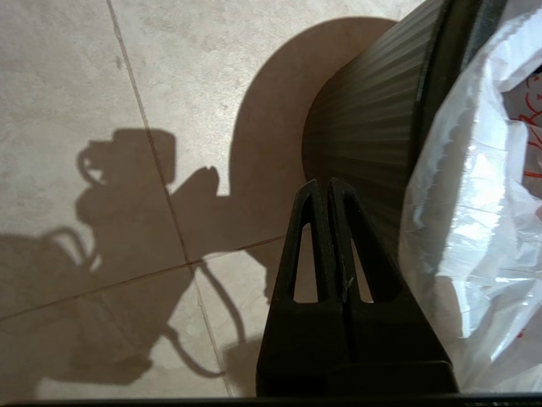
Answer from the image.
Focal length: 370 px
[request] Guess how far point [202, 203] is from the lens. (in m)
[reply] 0.367 m
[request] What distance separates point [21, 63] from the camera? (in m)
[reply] 0.320 m
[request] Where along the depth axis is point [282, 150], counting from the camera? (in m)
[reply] 0.374 m
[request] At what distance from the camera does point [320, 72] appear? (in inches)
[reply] 14.6 in
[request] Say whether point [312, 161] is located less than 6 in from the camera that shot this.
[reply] no
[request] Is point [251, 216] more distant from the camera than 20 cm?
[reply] yes
